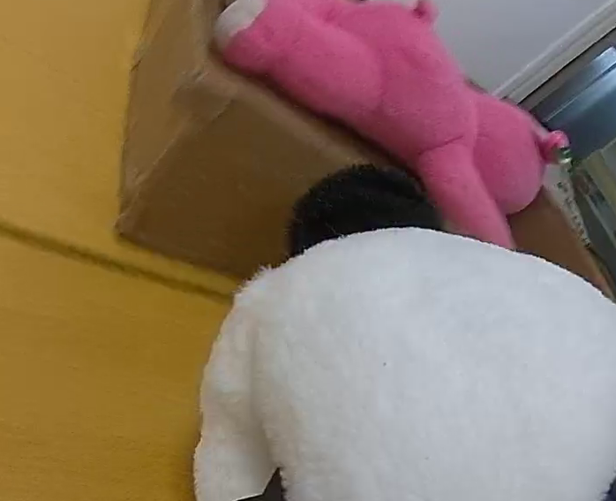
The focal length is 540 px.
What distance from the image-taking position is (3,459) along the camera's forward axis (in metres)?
0.148

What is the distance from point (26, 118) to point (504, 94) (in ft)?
3.826

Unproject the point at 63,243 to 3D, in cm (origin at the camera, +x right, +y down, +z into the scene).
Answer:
(-10.7, -0.5, 21.8)

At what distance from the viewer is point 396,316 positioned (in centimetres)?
11.5

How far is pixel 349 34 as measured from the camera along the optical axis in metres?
0.420

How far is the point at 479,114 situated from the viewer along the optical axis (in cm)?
48.1

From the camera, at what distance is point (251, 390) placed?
0.122 meters

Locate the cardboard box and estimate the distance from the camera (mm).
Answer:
(203, 131), 200 mm

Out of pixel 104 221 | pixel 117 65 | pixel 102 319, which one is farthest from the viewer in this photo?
pixel 117 65

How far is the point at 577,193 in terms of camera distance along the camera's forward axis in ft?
3.634

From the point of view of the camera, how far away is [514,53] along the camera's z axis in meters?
1.106

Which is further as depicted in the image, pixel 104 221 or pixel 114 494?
pixel 104 221

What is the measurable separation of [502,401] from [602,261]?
1.044m

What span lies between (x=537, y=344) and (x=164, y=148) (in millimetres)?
162

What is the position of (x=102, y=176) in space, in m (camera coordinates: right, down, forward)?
(-0.104, -0.038, 0.256)

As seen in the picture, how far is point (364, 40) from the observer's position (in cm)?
41.7

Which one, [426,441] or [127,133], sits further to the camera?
[127,133]

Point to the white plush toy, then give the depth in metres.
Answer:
[441, 475], 0.095 metres

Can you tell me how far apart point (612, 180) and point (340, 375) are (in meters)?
1.153
